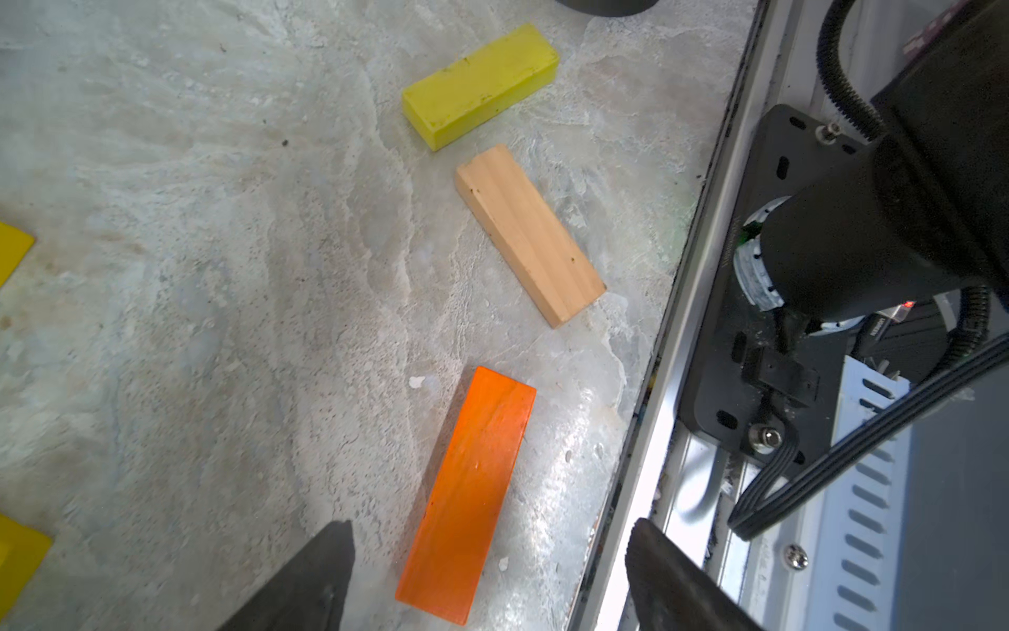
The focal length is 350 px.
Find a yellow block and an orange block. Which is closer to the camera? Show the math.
Yellow block: pixel (467, 93), depth ~ 18.7 cm
Orange block: pixel (439, 579), depth ~ 13.6 cm
Comparison: 13.6 < 18.7
Answer: orange block
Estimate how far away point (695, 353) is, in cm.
17.6
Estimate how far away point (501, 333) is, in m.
0.174
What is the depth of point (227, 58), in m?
0.186
